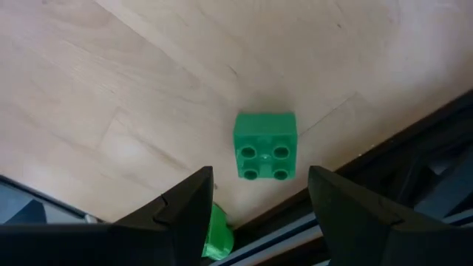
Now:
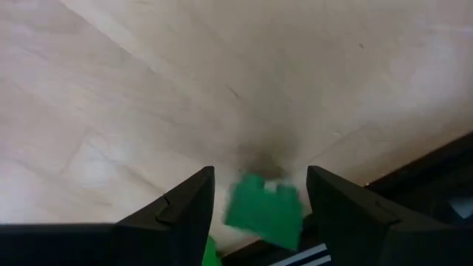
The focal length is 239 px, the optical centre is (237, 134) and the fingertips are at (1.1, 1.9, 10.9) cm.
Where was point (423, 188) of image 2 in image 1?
[407, 155]
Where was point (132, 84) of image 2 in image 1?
[153, 69]
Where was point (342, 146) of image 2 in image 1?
[333, 118]
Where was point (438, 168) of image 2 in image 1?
[420, 137]
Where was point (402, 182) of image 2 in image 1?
[389, 151]
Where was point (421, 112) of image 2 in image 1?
[403, 88]
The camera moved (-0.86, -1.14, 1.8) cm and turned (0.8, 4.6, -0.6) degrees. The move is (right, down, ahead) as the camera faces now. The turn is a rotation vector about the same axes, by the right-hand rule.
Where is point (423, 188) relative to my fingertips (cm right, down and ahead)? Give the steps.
Same point in image 1: (407, 155)
Lens distortion: small
Corrected for the turn = (407, 155) rotated by (-0.8, -4.6, 0.6) degrees = (380, 159)
Parallax in x = 380 - 423 = -43 px
Pixels from centre = 380 - 237 = 143 px
Depth = (focal length × move right - pixels from centre × move ahead) / parallax = (239 × (-0.86) - 143 × 1.8) / (-43) = (-205.54 - 257.4) / (-43) = -462.94 / (-43) = 10.8 cm
Right of the camera = (x - centre x) × depth / focal length = (423 - 237) × 10.8 / 239 = 8.4 cm
Down from the camera = (y - centre y) × depth / focal length = (188 - 134) × 10.8 / 239 = 2.4 cm
From the fingertips = (right, down, depth) - fingertips = (8.4, 2.4, 10.8) - (1.1, 1.9, 10.9) = (7.3, 0.5, -0.1) cm
If I closed now, would that point be between the fingertips? no
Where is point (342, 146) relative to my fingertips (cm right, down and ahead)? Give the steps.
Same point in image 1: (333, 118)
Lens distortion: small
Corrected for the turn = (333, 118) rotated by (-0.8, -4.6, 0.6) degrees = (311, 123)
Parallax in x = 311 - 342 = -31 px
Pixels from centre = 311 - 237 = 74 px
Depth = (focal length × move right - pixels from centre × move ahead) / parallax = (239 × (-0.86) - 74 × 1.8) / (-31) = (-205.54 - 133.2) / (-31) = -338.74 / (-31) = 10.9 cm
Right of the camera = (x - centre x) × depth / focal length = (342 - 237) × 10.9 / 239 = 4.8 cm
Down from the camera = (y - centre y) × depth / focal length = (146 - 134) × 10.9 / 239 = 0.5 cm
From the fingertips = (right, down, depth) - fingertips = (4.8, 0.5, 10.9) - (1.1, 1.9, 10.9) = (3.7, -1.4, 0.0) cm
If I closed now, would that point be between the fingertips? maybe
